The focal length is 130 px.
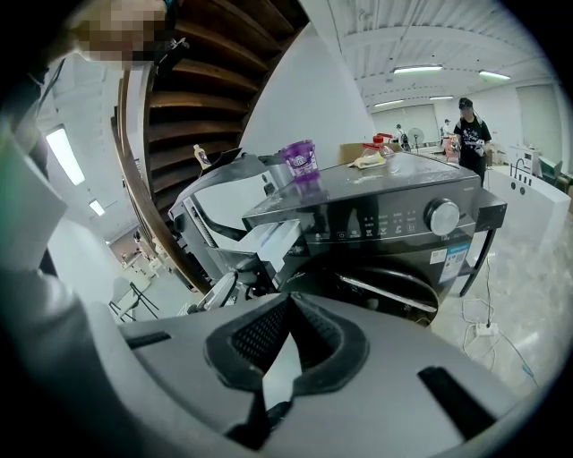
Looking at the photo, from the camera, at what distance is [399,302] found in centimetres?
24.6

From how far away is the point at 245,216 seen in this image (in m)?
0.40

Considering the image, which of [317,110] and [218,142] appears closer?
[317,110]

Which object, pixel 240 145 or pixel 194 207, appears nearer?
pixel 194 207

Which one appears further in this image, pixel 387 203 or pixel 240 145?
pixel 240 145

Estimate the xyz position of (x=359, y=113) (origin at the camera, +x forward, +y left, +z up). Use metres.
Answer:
(1.150, -0.777, 1.277)

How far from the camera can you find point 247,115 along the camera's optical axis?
140.3 centimetres

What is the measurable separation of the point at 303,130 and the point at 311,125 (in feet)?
0.32

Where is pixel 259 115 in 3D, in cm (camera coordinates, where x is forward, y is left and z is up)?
(138.8, 38.3, 138.7)

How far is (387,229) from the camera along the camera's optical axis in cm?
22.6

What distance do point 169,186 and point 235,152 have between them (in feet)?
3.96

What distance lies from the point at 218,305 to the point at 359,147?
1.39 metres

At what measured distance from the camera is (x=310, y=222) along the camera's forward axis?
0.955ft

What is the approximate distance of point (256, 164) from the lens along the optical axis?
0.73 metres

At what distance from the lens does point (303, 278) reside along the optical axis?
0.35m

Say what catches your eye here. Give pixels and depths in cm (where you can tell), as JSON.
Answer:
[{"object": "purple cup", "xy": [300, 159], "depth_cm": 59.1}, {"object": "pulled-out drawer", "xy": [269, 244]}, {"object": "machine", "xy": [395, 223], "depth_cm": 21.4}]

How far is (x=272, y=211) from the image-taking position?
0.33 m

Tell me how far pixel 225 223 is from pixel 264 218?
0.39 meters
